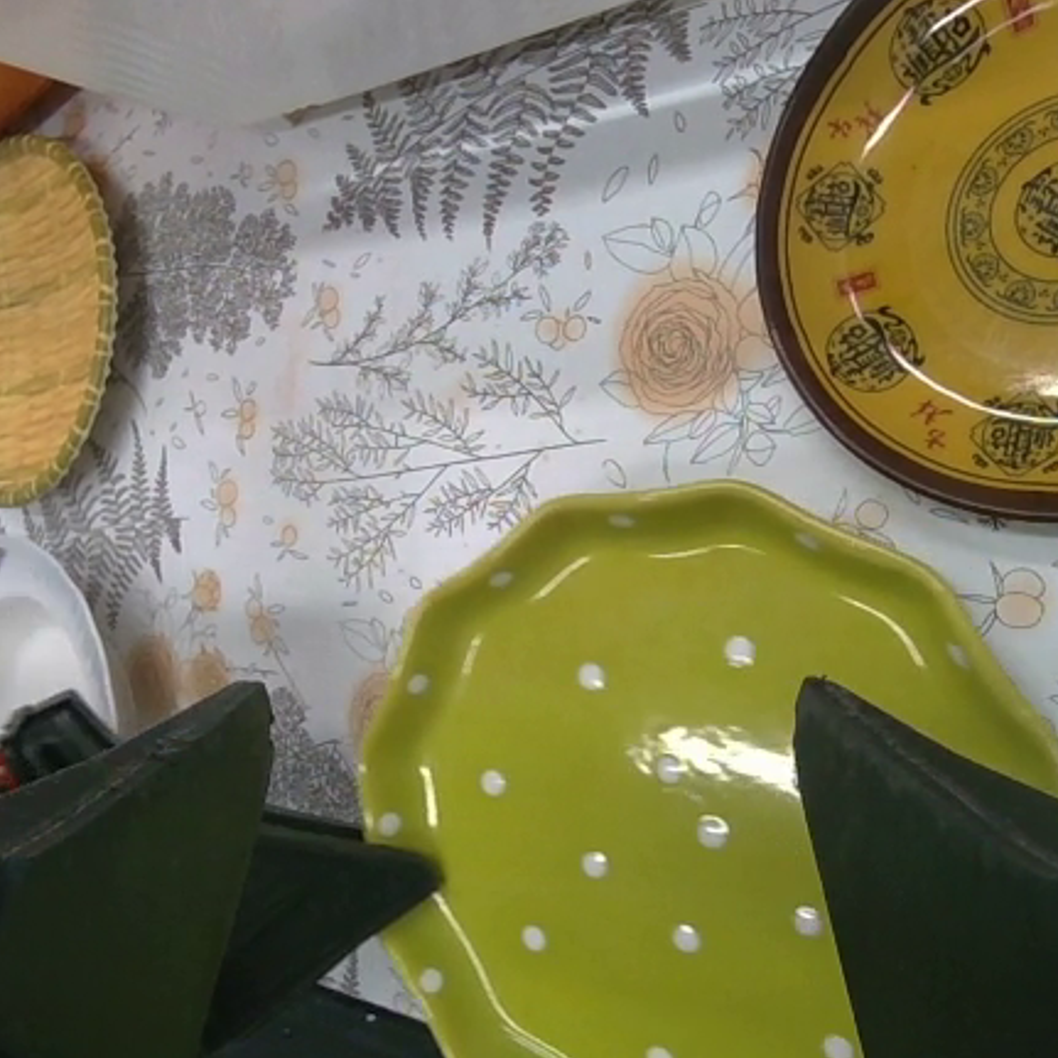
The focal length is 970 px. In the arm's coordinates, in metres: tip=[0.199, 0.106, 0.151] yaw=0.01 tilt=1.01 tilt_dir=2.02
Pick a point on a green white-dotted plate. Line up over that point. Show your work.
Green white-dotted plate: pixel (619, 961)
Spot straight below the gripper: (804, 653)
Offset right in the picture ~ -0.052 m
Offset up in the picture ~ -0.090 m
Picture right, in the arm's axes = (cos(yaw), sin(yaw)) = (cos(0.01), sin(0.01)) = (1.000, 0.010)
Picture up, in the arm's axes = (-sin(yaw), cos(yaw)) = (-0.010, 1.000)
Move = offset right * picture right + offset up * picture up = -0.052 * (1.000, 0.010) + (-0.090) * (-0.010, 1.000) = (-0.051, -0.091) m
Goal = tip + move = (0.199, 0.106) + (-0.051, -0.091) = (0.148, 0.015) m
Length of the move = sqrt((-0.051)**2 + (-0.091)**2) = 0.104 m
Lined up to begin with (within 0.02 m)? 0.104 >= 0.02, so no
